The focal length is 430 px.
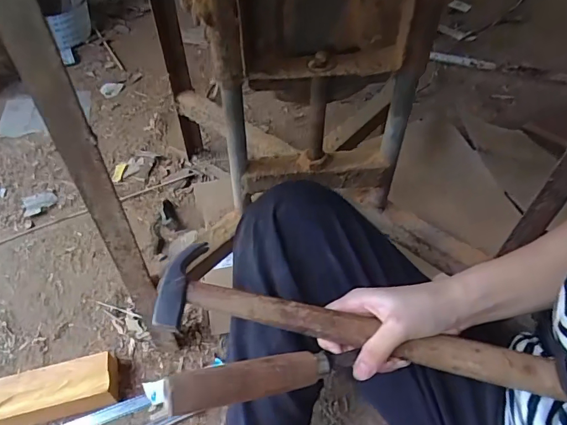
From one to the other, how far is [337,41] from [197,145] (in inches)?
22.86

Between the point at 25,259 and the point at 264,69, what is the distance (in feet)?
2.165

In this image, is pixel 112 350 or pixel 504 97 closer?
pixel 112 350

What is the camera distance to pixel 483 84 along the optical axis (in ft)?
4.000

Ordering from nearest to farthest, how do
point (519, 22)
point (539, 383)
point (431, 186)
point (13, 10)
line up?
point (13, 10) < point (539, 383) < point (431, 186) < point (519, 22)

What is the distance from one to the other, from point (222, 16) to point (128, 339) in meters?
0.546

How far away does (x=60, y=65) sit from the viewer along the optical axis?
31.0cm

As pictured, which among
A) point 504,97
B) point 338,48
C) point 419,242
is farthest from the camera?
point 504,97

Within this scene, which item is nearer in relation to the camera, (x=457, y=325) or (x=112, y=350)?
(x=457, y=325)

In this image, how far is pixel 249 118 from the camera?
3.826ft

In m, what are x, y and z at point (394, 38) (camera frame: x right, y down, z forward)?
(0.125, -0.199, 0.515)

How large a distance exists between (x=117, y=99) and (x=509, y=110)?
41.25 inches

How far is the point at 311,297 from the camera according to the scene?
476 millimetres

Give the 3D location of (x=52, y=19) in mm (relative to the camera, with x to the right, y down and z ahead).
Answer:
(-734, -611, 1341)

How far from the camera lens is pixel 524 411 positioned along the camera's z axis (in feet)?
1.295

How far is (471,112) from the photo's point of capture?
112.4 centimetres

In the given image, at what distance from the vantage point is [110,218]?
44.8 centimetres

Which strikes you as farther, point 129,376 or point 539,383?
point 129,376

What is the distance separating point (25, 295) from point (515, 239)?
0.811m

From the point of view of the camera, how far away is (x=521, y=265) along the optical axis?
0.397m

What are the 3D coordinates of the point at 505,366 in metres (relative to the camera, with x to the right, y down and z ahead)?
(0.189, 0.133, 0.386)

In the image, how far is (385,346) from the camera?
37.6 centimetres

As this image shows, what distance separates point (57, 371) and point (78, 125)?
1.517ft
